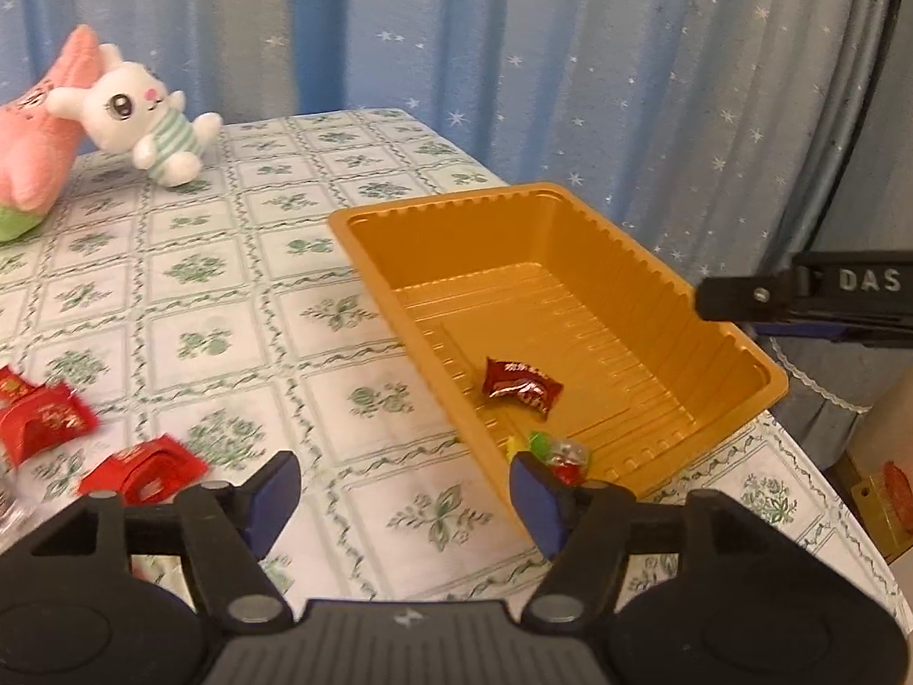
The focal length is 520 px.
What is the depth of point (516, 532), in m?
0.252
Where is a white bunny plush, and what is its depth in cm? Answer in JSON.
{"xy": [128, 112], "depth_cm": 42.6}
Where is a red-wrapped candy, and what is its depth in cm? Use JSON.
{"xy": [50, 415], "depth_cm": 24.8}
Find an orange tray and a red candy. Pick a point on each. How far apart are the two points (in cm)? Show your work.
Orange tray: pixel (511, 271), depth ≈ 42.8 cm
Red candy: pixel (519, 380), depth ≈ 31.4 cm
Difference across the image ≈ 8.4 cm
Depth difference = 42.8 - 31.4 = 11.4 cm
Total distance = √(difference across the image² + depth difference²) = √(8.4² + 11.4²) = 14.2 cm
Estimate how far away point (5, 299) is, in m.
0.350
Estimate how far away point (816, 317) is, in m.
0.131
